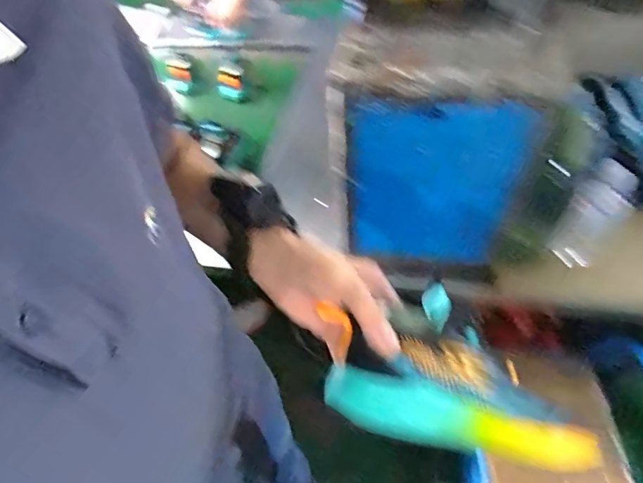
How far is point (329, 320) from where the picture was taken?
36.6 centimetres

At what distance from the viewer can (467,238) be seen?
29.80 inches

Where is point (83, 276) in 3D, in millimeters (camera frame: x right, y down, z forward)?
(-117, 17, 206)

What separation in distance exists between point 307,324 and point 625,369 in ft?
2.565

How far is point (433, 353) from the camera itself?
0.335 m

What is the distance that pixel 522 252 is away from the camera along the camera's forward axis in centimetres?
78.1

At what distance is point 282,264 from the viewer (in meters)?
0.359

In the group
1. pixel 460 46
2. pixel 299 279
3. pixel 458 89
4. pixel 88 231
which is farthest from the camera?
pixel 460 46

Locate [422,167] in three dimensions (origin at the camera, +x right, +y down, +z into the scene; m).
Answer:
(0.162, -0.119, 0.673)

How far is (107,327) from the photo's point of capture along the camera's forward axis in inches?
8.48

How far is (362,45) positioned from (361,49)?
19mm

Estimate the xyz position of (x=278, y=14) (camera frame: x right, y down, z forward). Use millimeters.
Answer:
(-158, -843, 1554)

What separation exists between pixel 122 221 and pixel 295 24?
1.507 m

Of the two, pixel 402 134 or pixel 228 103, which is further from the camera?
pixel 228 103

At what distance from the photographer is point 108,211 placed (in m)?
0.227

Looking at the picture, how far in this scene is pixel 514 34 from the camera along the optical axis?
0.605 m

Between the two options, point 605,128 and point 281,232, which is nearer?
point 281,232

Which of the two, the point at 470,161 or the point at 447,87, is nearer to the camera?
the point at 447,87

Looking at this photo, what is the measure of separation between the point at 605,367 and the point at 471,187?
20.38 inches

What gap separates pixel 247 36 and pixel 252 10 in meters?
0.097

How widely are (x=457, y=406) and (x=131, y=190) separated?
0.270m

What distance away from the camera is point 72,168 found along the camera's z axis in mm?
204

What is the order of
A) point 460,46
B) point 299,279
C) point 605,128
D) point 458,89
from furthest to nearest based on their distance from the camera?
point 605,128, point 460,46, point 458,89, point 299,279
